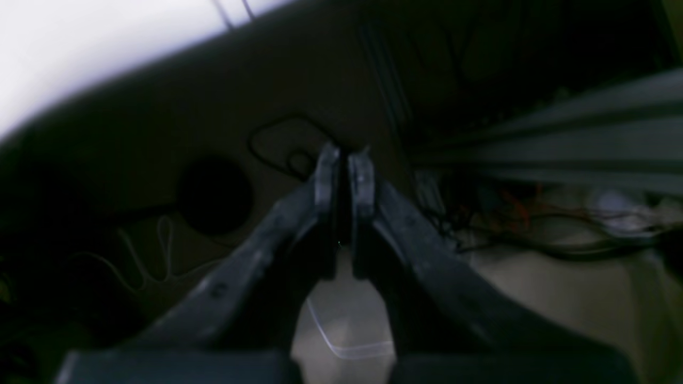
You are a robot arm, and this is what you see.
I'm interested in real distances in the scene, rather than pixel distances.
Between pixel (173, 18) and pixel (45, 38), what's the distance? Write numbers in words. Answer: five centimetres
the depth at pixel (45, 38)? Write numbers in words. Answer: twelve centimetres
From this vantage point, how far off is pixel (28, 105)? Write numbers in words. Answer: thirteen centimetres
Checking: how far is pixel (67, 18) from my camera right now? Write numbers in words. Answer: twelve centimetres
Between pixel (67, 18) and pixel (28, 105), what's the distance? Write numbers in words. Answer: four centimetres
